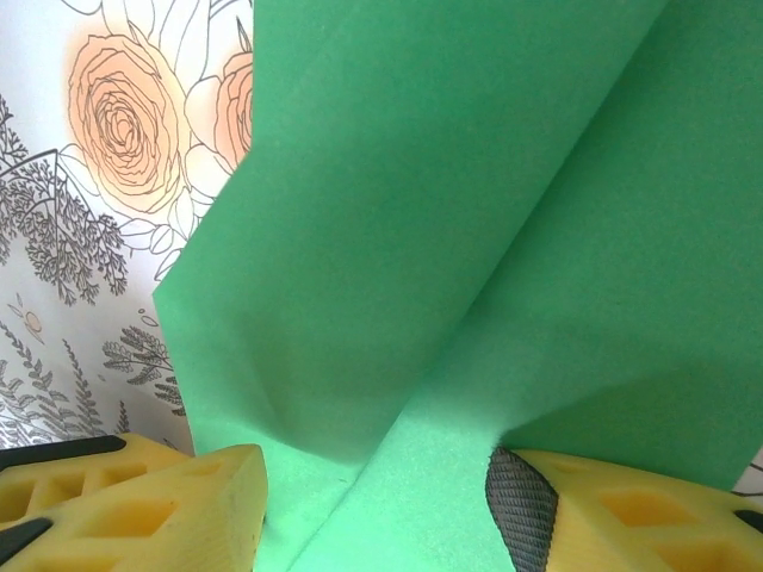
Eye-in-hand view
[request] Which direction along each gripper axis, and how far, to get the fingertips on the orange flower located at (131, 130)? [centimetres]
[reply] left: 5.8 cm, up: 5.9 cm and forward: 4.0 cm
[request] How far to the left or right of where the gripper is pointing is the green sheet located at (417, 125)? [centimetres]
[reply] right: 0.3 cm
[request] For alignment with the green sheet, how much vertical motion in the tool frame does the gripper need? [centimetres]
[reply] up: 6.5 cm
